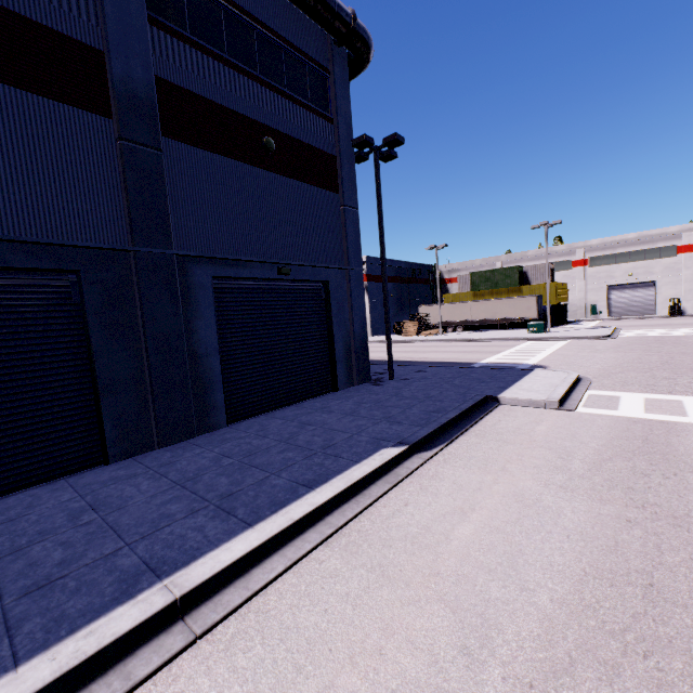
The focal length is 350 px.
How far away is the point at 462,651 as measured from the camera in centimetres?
322

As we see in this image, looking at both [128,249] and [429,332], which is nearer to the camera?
[128,249]

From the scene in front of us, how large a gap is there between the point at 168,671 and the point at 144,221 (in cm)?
860

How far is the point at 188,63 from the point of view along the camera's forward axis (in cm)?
946

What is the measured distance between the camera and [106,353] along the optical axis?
7.97 m

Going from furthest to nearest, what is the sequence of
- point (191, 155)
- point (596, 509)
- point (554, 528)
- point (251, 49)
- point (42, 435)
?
point (251, 49) > point (191, 155) > point (42, 435) > point (596, 509) > point (554, 528)

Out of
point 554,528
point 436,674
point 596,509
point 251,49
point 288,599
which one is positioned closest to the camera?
point 436,674

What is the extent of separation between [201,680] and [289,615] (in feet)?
3.07

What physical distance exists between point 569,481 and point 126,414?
945 centimetres

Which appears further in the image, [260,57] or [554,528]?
[260,57]

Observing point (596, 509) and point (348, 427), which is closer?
point (596, 509)

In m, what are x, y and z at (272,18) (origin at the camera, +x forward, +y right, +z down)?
(11.62, -2.49, -10.98)

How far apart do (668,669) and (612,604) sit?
2.17 feet

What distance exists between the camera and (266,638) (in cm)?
351

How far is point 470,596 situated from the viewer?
12.6ft

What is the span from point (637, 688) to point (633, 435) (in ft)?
21.5

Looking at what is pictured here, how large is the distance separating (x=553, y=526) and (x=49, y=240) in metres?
10.3

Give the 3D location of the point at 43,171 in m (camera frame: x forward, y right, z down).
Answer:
(7.15, -6.25, -3.61)

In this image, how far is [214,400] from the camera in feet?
32.8

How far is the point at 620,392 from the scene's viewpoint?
11391 mm

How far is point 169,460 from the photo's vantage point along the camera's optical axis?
7.81 m

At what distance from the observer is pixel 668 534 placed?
4.55 meters

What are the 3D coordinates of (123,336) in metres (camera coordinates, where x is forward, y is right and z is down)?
(8.24, -5.29, -0.24)
